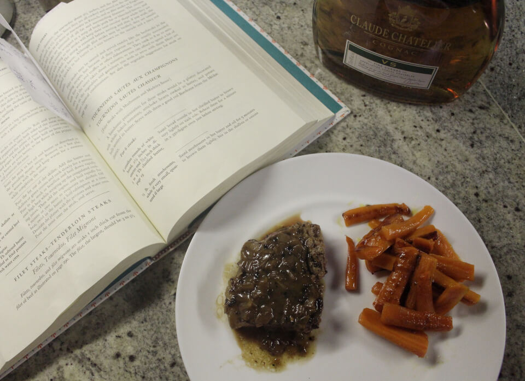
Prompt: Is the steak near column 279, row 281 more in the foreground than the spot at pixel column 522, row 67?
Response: Yes

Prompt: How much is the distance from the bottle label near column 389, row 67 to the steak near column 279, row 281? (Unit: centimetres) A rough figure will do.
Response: About 20 cm apart.

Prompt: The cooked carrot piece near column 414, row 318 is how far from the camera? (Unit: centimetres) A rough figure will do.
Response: It's about 40 cm away.

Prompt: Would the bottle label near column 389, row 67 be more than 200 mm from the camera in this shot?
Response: Yes

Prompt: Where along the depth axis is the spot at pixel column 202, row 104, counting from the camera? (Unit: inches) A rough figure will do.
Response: Looks like 18 in.

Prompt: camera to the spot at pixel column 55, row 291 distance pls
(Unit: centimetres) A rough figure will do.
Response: That's 42 cm.

